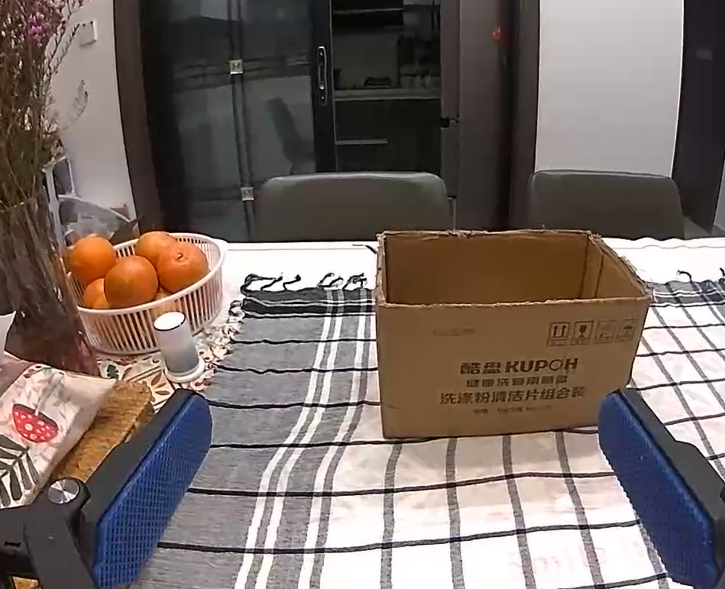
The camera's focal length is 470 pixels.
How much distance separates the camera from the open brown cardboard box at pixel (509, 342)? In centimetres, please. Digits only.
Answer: 36.5
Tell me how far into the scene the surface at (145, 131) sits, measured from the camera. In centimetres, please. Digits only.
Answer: 166.9
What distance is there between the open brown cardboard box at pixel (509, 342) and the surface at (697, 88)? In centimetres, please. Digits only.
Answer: 340.4
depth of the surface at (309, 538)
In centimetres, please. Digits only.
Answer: 33.9
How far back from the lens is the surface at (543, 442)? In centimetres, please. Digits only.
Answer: 40.9
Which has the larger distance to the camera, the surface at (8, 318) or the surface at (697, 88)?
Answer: surface at (697, 88)
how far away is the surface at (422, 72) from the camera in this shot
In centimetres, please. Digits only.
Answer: 339.4
